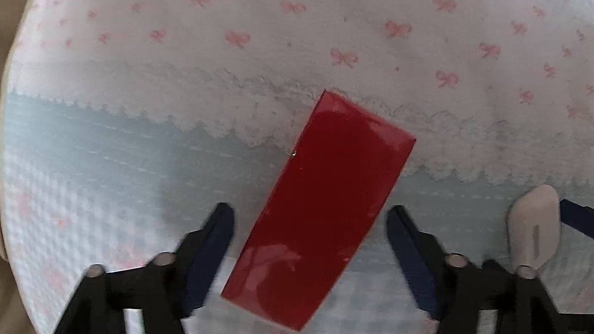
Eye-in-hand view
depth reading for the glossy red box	10.3 cm
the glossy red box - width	4.3 cm
